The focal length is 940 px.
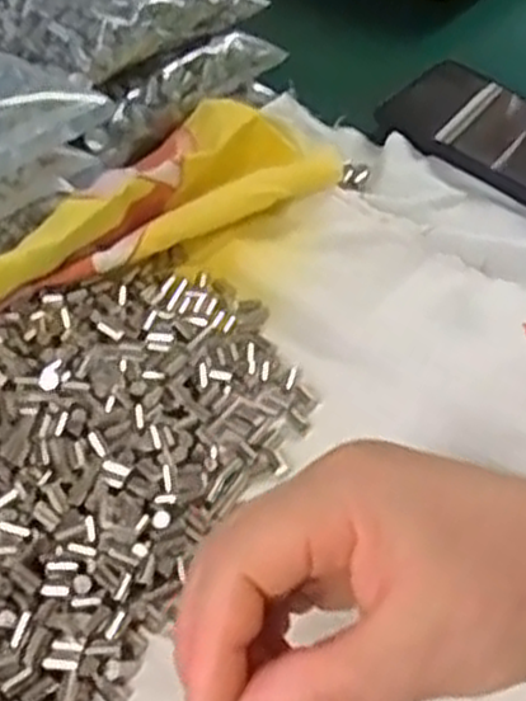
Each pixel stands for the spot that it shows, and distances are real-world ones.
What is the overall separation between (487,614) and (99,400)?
0.20 meters

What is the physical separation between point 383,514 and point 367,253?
237 millimetres

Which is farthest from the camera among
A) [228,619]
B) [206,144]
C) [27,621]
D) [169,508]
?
[206,144]

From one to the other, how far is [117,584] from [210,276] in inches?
6.49

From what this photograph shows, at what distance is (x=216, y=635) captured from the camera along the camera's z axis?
23.2cm

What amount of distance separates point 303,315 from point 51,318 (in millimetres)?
110

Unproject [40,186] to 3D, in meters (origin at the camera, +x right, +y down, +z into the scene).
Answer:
(-0.095, -0.071, 0.410)

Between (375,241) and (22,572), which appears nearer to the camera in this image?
(22,572)

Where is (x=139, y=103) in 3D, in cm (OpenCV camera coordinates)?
(-6.1, -12.2, 46.2)

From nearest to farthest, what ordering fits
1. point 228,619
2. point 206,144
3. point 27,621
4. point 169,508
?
1. point 228,619
2. point 27,621
3. point 169,508
4. point 206,144

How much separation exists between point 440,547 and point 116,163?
0.28 meters

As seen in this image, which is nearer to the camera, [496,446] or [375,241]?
[496,446]

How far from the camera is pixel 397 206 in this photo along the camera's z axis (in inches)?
18.70

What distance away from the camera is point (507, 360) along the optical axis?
1.365ft

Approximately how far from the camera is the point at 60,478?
356 mm

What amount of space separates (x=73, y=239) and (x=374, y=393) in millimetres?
144

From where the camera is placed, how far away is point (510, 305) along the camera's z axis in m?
0.44

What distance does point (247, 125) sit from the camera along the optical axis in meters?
0.46

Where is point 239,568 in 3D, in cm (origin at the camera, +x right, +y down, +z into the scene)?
(-0.5, 5.2, 23.4)

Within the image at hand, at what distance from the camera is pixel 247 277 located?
0.45m

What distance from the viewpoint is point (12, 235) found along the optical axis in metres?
0.41

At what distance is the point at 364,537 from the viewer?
0.770ft

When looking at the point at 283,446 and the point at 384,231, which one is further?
the point at 384,231
